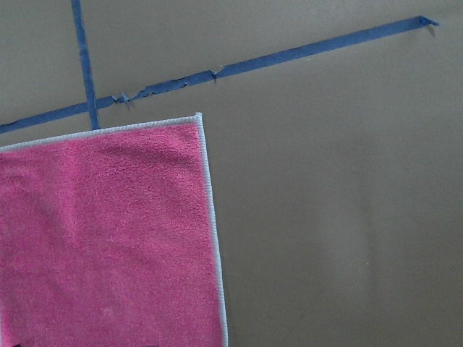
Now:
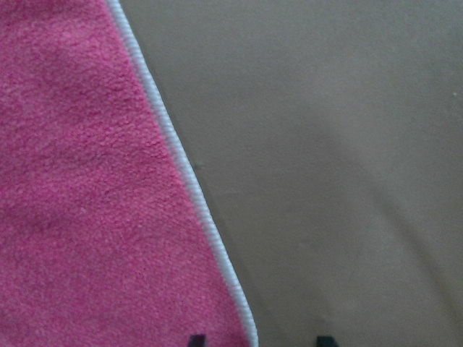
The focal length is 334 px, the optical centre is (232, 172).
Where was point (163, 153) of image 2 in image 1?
[208, 246]
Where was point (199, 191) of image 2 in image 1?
[220, 270]
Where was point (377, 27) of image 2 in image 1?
[334, 217]
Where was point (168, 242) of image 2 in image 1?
[199, 290]
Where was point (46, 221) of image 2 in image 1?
[146, 260]
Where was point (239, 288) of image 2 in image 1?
[226, 324]
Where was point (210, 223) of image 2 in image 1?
[221, 288]
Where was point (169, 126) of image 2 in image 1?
[215, 234]
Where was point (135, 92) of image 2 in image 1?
[203, 213]
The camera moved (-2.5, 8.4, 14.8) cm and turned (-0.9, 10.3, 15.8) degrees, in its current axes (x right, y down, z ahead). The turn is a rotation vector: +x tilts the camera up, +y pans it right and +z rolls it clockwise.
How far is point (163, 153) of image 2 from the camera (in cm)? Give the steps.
Same point in image 1: (208, 246)
Lens distortion: small
With the camera's turn undone = (208, 246) rotated by (0.9, -10.3, -15.8) degrees = (168, 254)
Parallax in y = 254 - 153 = 101 px
Pixels from centre = 254 - 172 = 82 px
Depth = (focal length · move down - pixels from centre · move ahead) / parallax = (334 · 8.4 - 82 · 14.8) / 101 = (2805.6 - 1213.6) / 101 = 1592 / 101 = 15.8 cm
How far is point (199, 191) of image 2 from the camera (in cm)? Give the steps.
Same point in image 1: (220, 270)
Lens distortion: small
With the camera's turn undone = (220, 270) rotated by (0.9, -10.3, -15.8) degrees = (187, 274)
Parallax in y = 274 - 191 = 83 px
Pixels from centre = 274 - 172 = 102 px
Depth = (focal length · move down - pixels from centre · move ahead) / parallax = (334 · 8.4 - 102 · 14.8) / 83 = (2805.6 - 1509.6) / 83 = 1296 / 83 = 15.6 cm
